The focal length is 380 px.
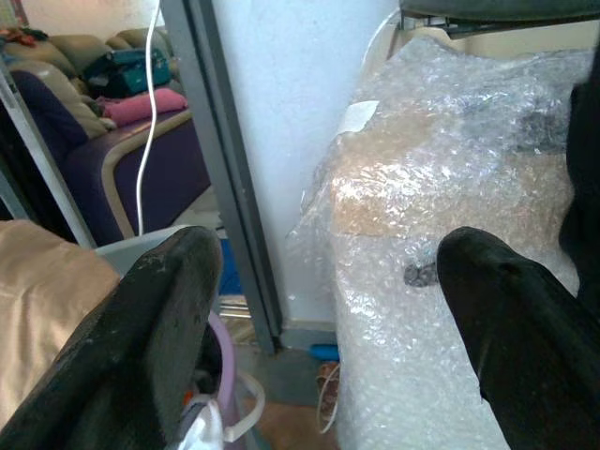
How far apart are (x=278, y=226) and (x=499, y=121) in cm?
70.5

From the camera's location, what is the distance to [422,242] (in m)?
0.249

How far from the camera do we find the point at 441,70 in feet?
0.888

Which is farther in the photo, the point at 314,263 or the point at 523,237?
the point at 314,263

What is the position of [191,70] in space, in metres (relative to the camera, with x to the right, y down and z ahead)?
(-0.207, -0.284, 0.708)

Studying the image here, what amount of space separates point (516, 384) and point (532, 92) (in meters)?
0.213

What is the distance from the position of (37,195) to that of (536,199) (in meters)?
1.270

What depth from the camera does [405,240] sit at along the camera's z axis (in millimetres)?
253

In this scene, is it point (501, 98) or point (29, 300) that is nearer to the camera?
point (501, 98)

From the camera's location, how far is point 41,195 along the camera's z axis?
3.660 feet

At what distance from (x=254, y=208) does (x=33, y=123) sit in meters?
0.674

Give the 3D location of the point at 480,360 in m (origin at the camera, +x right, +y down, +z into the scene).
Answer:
(0.039, 0.030, 0.083)

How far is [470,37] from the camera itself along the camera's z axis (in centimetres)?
48.2

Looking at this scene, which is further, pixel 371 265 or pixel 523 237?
pixel 371 265

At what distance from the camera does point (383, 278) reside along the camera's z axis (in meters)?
0.267

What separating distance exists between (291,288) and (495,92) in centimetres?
80.9

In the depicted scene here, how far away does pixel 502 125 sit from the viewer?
0.741ft

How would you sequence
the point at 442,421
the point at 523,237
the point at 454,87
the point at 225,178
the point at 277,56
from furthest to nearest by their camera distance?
the point at 225,178 → the point at 277,56 → the point at 442,421 → the point at 454,87 → the point at 523,237

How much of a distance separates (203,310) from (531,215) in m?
0.201

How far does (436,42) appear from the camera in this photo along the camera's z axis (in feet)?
0.956

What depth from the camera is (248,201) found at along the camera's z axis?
2.820ft

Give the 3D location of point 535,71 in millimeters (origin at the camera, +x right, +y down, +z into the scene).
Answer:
(144, -94, 235)

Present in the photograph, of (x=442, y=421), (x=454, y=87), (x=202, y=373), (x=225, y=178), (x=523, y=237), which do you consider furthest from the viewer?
(x=225, y=178)
